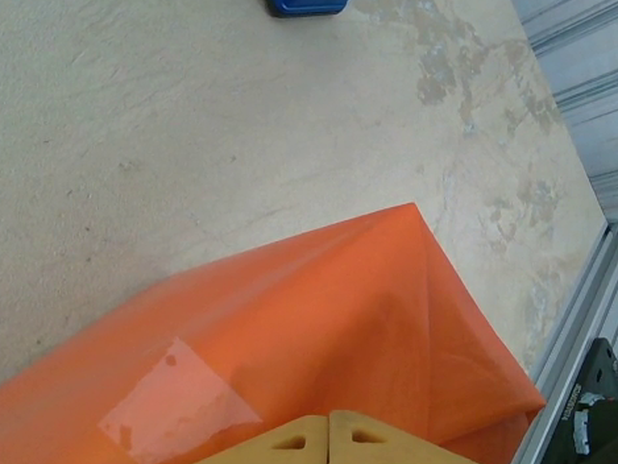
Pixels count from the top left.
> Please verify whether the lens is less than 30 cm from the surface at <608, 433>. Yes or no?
No
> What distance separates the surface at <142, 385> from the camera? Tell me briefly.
Approximately 9.0 cm.
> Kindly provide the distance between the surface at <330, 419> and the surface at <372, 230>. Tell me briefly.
Approximately 5.0 cm.
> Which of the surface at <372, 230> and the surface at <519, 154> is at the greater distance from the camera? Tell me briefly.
The surface at <519, 154> is further away.
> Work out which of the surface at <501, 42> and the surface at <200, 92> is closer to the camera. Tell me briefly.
It looks like the surface at <200, 92> is nearer.
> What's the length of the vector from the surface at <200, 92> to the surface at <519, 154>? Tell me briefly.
Somewhere around 32.6 cm.
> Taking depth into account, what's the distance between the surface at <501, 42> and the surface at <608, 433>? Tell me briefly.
Best guess: 36.7 cm.
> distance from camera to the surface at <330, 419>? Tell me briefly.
8.6 cm from the camera.
